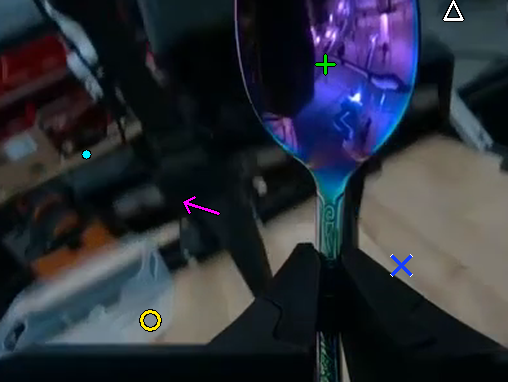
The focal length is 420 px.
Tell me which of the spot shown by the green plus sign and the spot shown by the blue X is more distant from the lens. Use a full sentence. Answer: The spot shown by the blue X, it's more distant.
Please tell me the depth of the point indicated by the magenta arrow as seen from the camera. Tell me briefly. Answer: I'd estimate 19.2 cm.
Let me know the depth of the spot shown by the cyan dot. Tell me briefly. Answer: It's 260.9 cm away.
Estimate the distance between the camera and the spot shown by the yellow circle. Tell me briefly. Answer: It's roughly 54.6 cm from the lens.
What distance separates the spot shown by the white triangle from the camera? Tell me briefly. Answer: Close to 461.4 cm.
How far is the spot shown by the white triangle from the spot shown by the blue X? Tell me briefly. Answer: 518.4 cm
